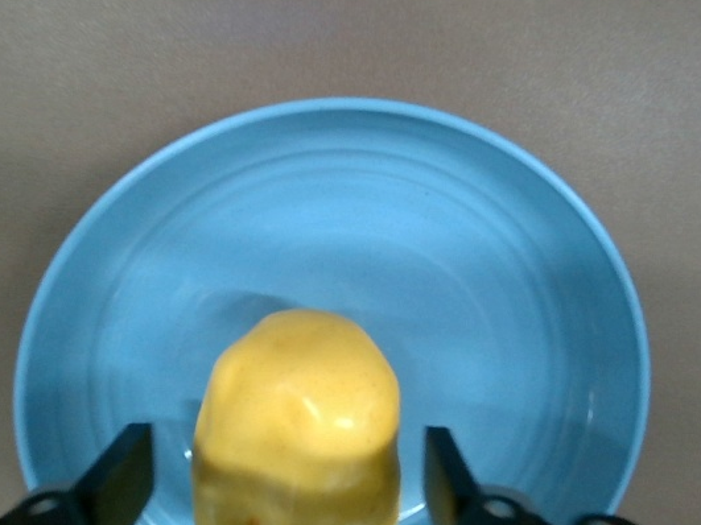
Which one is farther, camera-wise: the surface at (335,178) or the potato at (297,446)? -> The surface at (335,178).
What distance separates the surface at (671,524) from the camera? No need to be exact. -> 209 mm.
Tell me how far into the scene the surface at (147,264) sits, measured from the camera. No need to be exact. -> 154 mm.
